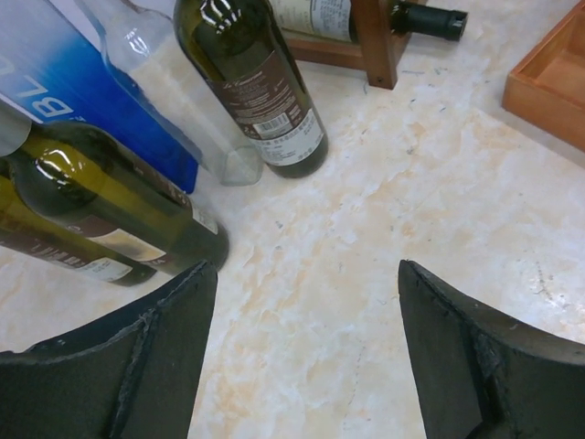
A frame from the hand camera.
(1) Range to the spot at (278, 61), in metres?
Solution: 0.299 metres
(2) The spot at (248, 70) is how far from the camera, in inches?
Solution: 11.3 inches
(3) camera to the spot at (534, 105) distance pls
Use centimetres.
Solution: 34.8 centimetres
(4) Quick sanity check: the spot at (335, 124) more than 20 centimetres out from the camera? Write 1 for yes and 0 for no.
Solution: 1
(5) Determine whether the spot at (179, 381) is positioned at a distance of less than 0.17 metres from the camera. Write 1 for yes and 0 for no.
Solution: 1
